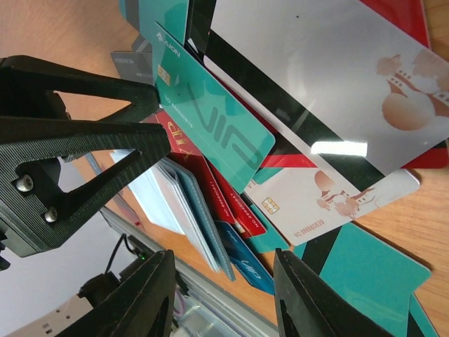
Question: Switching sharp focus from the thin credit card @ <243, 259> to the teal card @ <229, 136>, should the focus distance move nearer or farther?
(a) farther (b) nearer
Answer: (b) nearer

Question: If you read the image row by row starting at the top edge, which of the thin credit card @ <243, 259> or the teal card @ <229, 136> comes up first?
(a) the thin credit card (b) the teal card
Answer: (b) the teal card

Question: Suppose someone stood far beyond both objects, looking straight back toward the camera. Which would be nearer to them, the teal card @ <229, 136> or the thin credit card @ <243, 259>?
(a) the thin credit card (b) the teal card
Answer: (a) the thin credit card

